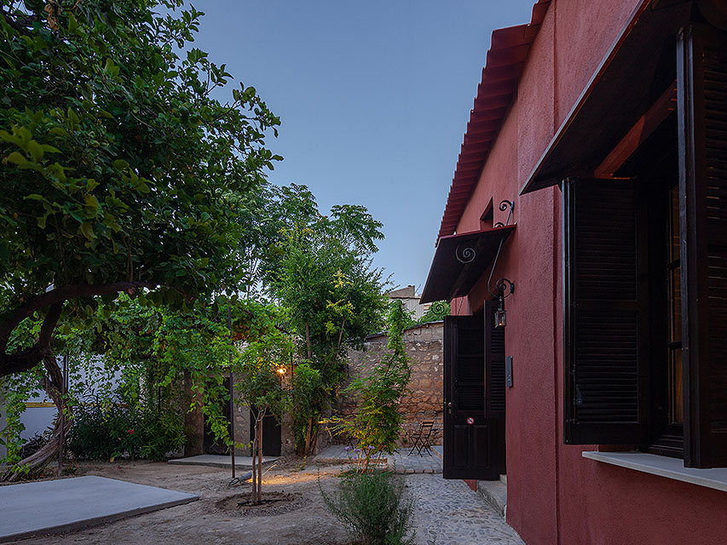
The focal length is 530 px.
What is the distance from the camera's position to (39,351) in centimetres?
349

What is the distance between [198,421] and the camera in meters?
14.1

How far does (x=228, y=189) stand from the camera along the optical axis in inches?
154

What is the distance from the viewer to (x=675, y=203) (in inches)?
113

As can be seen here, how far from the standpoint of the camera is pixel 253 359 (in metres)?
8.76

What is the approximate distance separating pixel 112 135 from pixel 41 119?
16.5 inches

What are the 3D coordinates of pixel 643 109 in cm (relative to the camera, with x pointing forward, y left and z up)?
(270, -143, 83)

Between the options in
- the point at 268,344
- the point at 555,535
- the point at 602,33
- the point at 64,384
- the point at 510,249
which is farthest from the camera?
the point at 64,384

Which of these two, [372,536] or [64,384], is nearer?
[372,536]

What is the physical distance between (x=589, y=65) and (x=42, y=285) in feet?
12.3

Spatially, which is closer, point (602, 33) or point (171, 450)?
point (602, 33)

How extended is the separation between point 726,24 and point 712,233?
765mm

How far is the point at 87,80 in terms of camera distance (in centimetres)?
314

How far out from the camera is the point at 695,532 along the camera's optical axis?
7.02 feet

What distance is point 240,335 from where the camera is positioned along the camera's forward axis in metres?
11.3

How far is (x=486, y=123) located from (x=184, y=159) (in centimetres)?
444

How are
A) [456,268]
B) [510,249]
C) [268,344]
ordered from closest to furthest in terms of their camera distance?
[510,249], [456,268], [268,344]

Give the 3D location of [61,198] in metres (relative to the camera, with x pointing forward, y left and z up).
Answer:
(2.57, 1.45, 0.35)

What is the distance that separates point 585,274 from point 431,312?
68.6ft

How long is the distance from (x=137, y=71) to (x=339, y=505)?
465 cm

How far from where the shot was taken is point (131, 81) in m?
3.36

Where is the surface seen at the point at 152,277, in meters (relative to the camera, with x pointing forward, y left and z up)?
(3.39, 1.34, -0.03)

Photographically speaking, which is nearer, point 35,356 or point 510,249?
point 35,356
